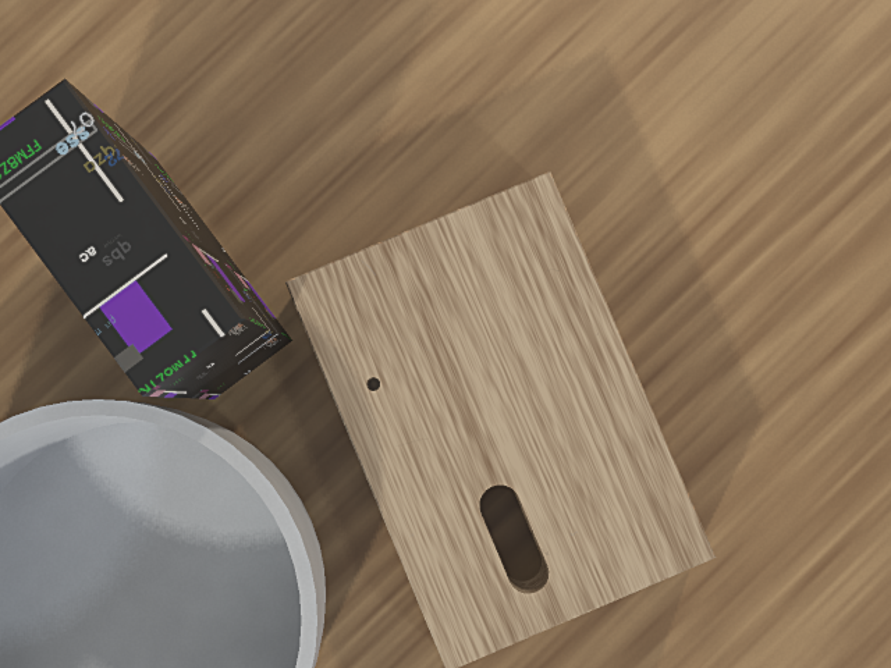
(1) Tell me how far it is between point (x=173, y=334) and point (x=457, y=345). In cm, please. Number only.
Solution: 10
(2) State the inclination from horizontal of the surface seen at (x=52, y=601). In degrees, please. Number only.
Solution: 0
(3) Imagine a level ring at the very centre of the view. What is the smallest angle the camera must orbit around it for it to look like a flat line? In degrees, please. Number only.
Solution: 87
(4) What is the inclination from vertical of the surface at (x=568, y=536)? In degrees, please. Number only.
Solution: 90
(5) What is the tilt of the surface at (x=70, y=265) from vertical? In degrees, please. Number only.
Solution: 90
